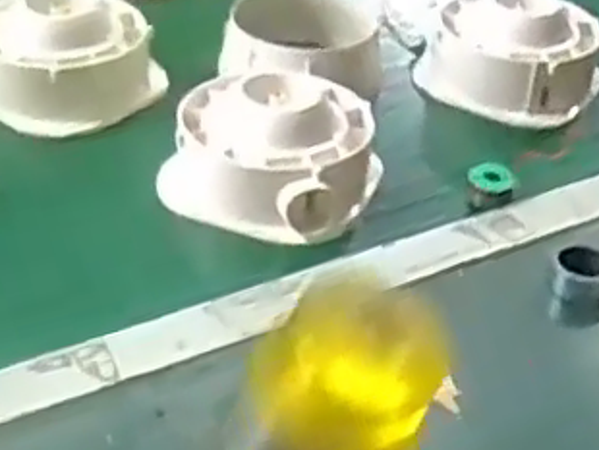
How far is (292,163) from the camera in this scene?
2.243 feet

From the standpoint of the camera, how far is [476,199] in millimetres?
746

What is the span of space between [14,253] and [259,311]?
0.180 meters

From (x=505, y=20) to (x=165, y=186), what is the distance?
0.991ft

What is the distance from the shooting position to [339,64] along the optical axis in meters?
0.812

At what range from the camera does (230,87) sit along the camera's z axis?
741mm

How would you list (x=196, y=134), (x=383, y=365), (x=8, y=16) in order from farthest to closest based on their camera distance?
(x=8, y=16)
(x=196, y=134)
(x=383, y=365)

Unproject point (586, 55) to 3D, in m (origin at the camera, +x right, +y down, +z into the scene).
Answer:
(0.219, -0.129, 0.855)

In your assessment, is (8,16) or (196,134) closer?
(196,134)

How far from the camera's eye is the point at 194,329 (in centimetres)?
62.0

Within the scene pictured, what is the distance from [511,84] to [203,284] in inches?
10.97

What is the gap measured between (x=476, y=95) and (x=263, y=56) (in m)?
0.164

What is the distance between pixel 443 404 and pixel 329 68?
12.34 inches

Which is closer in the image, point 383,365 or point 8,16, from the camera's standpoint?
point 383,365

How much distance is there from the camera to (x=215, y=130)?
2.324ft

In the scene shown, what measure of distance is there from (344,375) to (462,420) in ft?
1.285

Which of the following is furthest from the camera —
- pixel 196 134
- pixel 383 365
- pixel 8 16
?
pixel 8 16

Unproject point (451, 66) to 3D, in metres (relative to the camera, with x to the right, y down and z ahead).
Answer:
(0.116, -0.122, 0.859)

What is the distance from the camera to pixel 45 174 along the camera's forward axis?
754 millimetres

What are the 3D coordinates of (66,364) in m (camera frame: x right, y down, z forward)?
(-0.125, 0.075, 0.589)

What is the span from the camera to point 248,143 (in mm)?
698

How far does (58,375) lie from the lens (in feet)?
1.924
